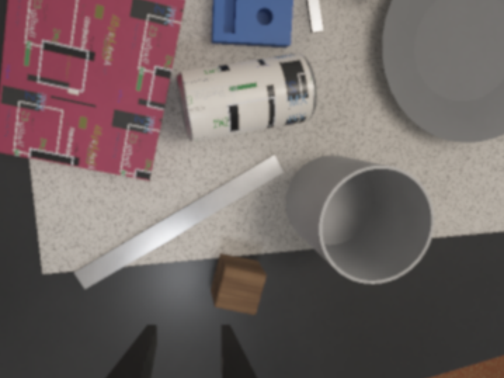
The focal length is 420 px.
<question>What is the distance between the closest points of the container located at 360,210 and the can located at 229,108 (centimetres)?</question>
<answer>Around 4.5 cm</answer>
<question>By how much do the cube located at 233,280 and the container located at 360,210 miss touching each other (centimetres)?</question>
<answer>Around 5.2 cm</answer>
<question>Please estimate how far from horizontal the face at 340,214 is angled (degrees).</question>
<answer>Around 0°</answer>
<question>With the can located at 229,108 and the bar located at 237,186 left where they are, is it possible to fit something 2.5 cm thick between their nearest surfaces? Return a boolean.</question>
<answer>True</answer>
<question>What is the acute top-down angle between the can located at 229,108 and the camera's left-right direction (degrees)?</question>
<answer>Around 9°</answer>
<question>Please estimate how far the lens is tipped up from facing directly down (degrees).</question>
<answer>Around 15°</answer>
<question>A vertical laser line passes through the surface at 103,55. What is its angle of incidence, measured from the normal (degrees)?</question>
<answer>Around 9°</answer>
